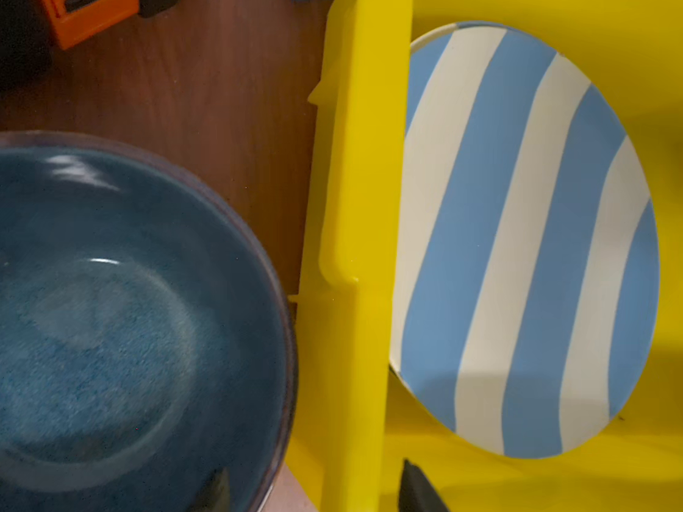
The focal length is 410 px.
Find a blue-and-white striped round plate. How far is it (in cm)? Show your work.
Position in the image: (529, 263)
Opposite edges: (514, 456), (544, 43)
Size in pixels = √((544 - 514)² + (456 - 43)²) = 414 px
Real size ≈ 20.3 cm
Distance from the camera = focal length · real size / size in pixels = 410 · 20.3 / 414 = 20.1 cm
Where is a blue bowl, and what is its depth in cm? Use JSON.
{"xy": [20, 339], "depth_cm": 16.1}
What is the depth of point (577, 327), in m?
0.220
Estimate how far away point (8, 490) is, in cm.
15.0
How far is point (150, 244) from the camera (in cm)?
16.9
